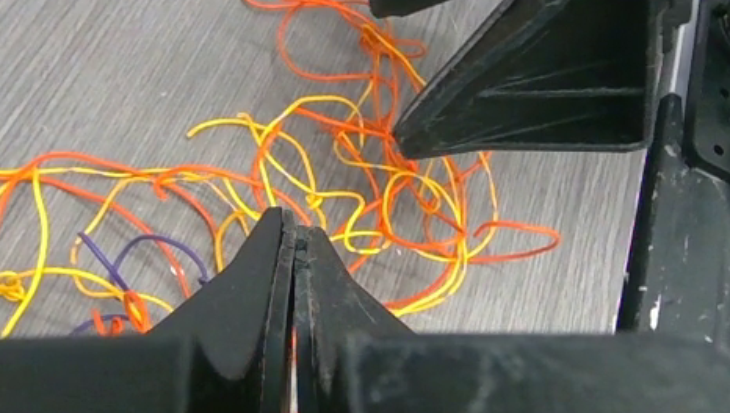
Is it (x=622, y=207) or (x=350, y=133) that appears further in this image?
(x=622, y=207)

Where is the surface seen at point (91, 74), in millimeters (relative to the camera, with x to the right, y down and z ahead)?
(-123, -59, 291)

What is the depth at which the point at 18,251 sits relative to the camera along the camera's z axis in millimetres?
256

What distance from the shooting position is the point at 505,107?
223mm

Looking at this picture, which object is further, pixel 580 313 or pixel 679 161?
pixel 679 161

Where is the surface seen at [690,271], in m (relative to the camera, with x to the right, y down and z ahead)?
(0.159, 0.031, 0.350)

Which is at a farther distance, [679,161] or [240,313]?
[679,161]

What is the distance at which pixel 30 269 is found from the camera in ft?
0.840

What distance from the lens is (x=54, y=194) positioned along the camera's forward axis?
26.8 centimetres

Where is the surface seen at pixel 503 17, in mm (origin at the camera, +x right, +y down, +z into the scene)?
(41, -56, 201)

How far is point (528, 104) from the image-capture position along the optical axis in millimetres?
222

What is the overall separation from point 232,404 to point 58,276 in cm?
24.1

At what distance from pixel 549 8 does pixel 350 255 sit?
5.78 inches

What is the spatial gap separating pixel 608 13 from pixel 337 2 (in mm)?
180

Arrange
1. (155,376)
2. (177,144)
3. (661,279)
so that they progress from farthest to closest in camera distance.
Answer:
(661,279)
(177,144)
(155,376)

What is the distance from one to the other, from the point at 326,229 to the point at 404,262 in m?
0.038

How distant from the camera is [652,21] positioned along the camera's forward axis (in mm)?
186

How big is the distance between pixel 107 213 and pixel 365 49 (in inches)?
5.96

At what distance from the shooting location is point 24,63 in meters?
0.283

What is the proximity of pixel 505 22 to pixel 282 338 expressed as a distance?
145 mm

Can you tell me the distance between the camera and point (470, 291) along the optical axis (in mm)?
311

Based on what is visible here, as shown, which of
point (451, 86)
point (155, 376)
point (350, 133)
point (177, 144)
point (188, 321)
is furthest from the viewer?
point (350, 133)

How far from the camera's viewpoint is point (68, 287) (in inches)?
10.16
